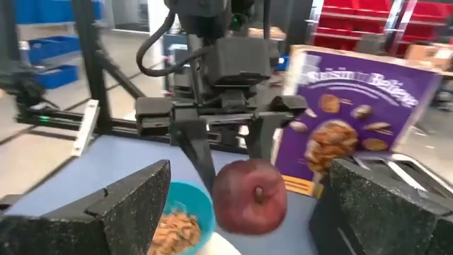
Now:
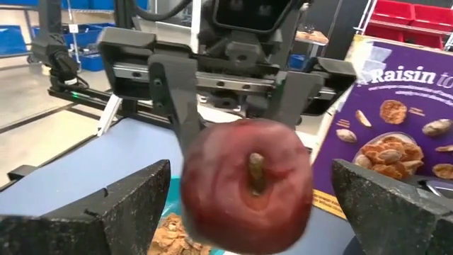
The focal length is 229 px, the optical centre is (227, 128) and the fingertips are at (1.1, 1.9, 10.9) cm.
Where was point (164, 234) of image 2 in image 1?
[158, 232]
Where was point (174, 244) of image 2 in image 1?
[167, 238]
